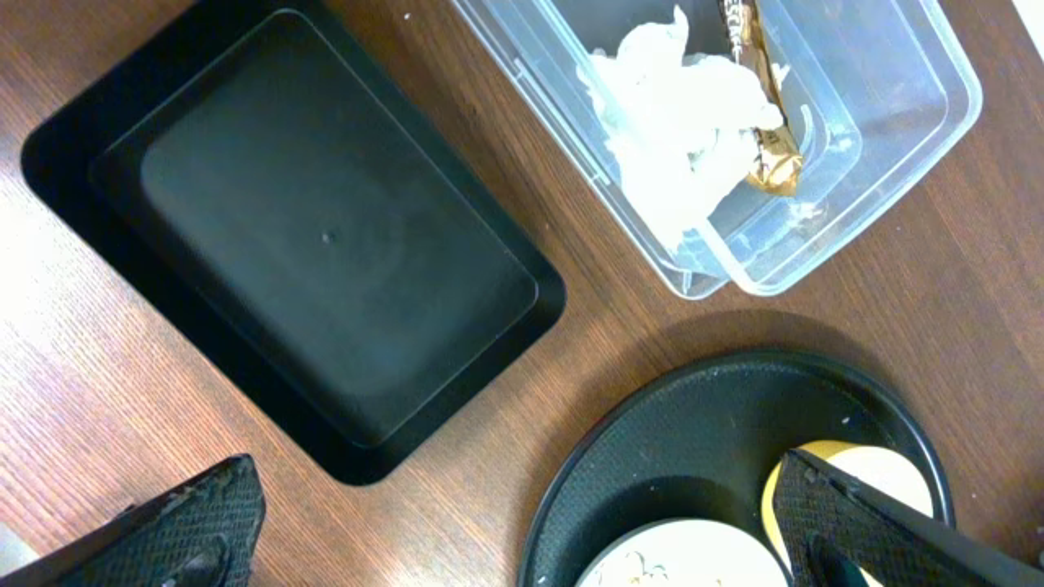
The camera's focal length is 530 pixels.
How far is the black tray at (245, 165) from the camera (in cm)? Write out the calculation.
Physical span: about 28.1 cm
Edge pixels: (137, 51), (457, 408)
Apparent span = sqrt((457 - 137)^2 + (408 - 51)^2) = 479 px
Distance from the camera = focal length * physical span / apparent span = 530 * 28.1 / 479 = 31.1 cm
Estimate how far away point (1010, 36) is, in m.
0.42
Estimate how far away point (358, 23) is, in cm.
33.9
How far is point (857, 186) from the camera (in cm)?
33.8
